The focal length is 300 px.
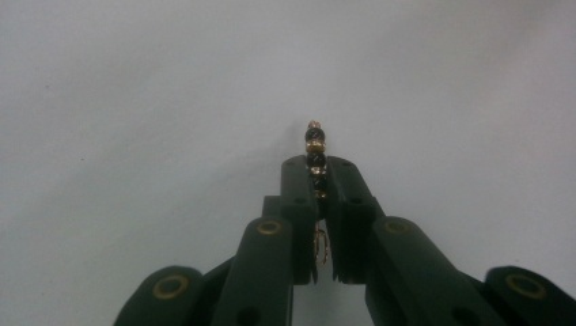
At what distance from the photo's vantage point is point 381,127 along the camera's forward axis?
136 millimetres

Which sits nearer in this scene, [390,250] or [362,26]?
[390,250]

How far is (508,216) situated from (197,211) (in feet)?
0.45

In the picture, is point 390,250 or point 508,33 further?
point 508,33

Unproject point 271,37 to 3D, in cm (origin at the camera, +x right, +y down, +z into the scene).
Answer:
(-0.8, -6.1, 14.2)

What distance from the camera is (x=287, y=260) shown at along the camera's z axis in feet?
0.20

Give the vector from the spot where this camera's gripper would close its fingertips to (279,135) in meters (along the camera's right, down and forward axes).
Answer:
(-0.014, -0.020, 0.015)

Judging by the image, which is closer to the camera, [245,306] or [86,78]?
[245,306]

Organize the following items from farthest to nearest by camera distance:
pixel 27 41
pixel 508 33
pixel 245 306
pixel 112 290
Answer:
pixel 508 33 > pixel 27 41 > pixel 112 290 > pixel 245 306

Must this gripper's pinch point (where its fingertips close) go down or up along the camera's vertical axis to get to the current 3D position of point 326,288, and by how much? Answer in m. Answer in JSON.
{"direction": "down", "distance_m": 0.041}

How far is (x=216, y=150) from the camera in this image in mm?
123

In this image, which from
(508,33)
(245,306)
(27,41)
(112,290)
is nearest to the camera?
(245,306)

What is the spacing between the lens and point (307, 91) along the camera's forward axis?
13.6 centimetres

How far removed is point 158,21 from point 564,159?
0.677 feet

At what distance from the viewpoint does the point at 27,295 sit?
0.10m

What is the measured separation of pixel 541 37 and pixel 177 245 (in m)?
0.21

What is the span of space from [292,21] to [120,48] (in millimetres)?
81

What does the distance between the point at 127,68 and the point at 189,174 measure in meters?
0.06

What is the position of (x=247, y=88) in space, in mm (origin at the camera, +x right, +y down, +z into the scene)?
(-18, -33, 133)

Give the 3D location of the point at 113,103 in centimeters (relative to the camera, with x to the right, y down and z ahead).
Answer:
(-7.4, -2.5, 12.3)

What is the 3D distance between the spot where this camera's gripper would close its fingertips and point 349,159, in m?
0.03

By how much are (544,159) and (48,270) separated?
0.22 meters

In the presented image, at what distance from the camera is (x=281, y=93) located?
0.13 metres

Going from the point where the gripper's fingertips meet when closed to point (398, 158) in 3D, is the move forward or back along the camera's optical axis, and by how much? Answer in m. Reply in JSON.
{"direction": "forward", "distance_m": 0.019}

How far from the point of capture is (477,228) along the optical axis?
12.9cm

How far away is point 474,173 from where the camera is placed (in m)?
0.14

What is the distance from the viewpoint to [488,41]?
15.8cm
